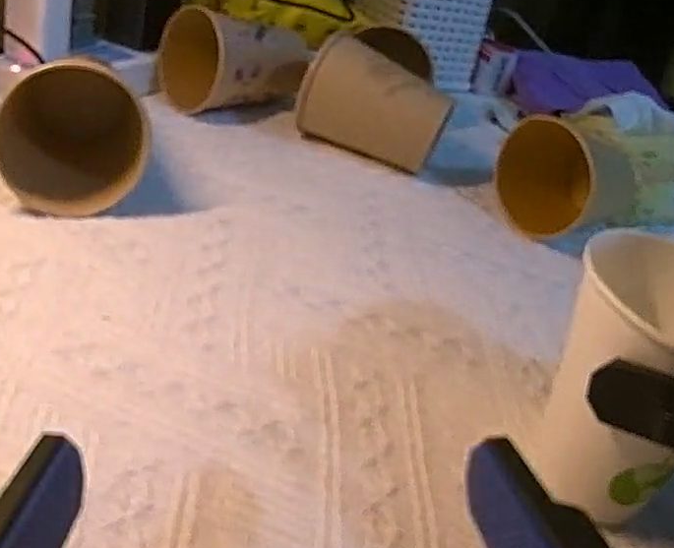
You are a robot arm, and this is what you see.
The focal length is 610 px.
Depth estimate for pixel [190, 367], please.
20 cm
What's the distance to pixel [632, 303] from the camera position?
19 cm
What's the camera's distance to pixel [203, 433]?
18 cm
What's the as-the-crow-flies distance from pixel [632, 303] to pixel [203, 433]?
15 cm
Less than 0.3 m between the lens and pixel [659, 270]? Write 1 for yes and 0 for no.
1
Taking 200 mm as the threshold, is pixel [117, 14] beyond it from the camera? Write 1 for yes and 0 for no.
1
